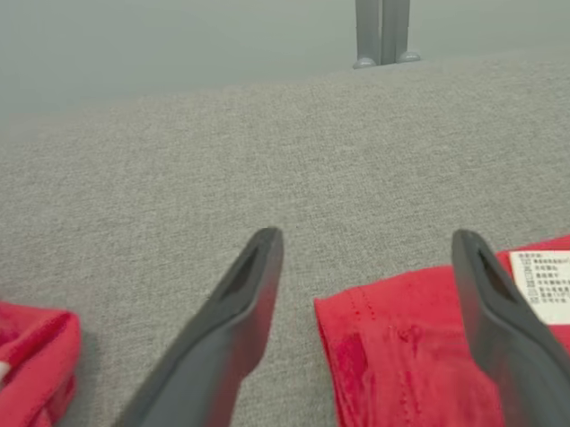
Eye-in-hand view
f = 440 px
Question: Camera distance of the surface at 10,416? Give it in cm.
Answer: 13.2 cm.

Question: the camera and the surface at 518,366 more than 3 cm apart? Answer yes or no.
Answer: Yes.

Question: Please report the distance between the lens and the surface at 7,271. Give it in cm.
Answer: 21.1 cm.

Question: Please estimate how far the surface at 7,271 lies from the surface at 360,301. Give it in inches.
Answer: 6.3 in.

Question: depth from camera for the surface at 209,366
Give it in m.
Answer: 0.073 m.

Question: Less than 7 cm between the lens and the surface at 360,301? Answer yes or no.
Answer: No.

